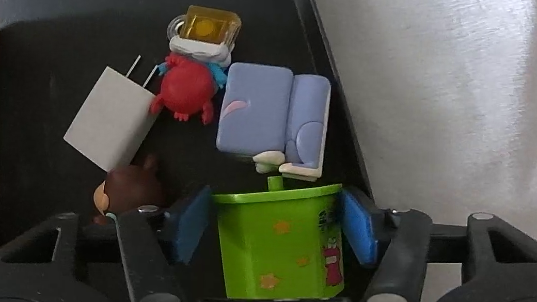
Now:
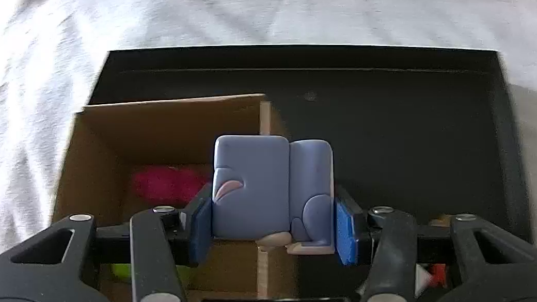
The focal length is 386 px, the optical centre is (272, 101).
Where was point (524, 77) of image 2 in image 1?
out of view
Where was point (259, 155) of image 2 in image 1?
moved
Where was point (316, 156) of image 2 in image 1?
moved
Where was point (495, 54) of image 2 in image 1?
out of view
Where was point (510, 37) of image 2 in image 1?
out of view
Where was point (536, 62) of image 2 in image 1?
out of view
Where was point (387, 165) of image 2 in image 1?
out of view
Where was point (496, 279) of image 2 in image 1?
on the gripper
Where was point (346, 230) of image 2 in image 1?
on the gripper
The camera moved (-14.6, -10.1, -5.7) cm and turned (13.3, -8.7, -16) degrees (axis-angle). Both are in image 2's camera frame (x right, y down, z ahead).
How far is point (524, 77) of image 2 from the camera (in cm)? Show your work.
Match in image 1: out of view, so can't triangulate
Depth: about 33.5 cm
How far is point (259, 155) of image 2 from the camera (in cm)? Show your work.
Match in image 1: it moved, so can't triangulate
Depth: about 12.4 cm
